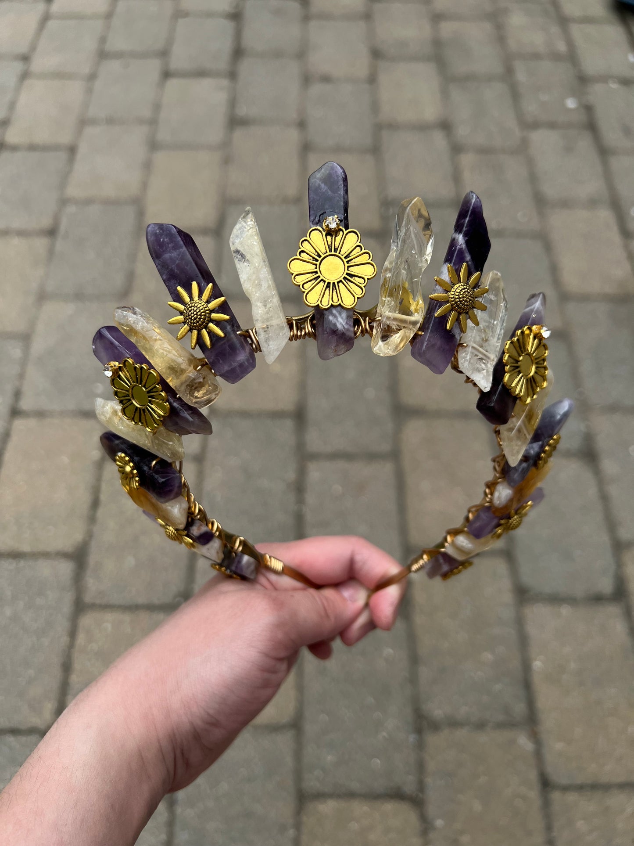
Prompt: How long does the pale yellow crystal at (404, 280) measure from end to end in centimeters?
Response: I'd put the pale yellow crystal at (404, 280) at 6.1cm.

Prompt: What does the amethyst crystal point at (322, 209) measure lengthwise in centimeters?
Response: About 7.4cm, I think.

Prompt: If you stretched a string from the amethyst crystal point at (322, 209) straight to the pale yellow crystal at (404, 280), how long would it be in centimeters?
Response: The distance is about 4.1cm.

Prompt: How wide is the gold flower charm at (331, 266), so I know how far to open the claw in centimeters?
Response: Looks like 3.3cm.

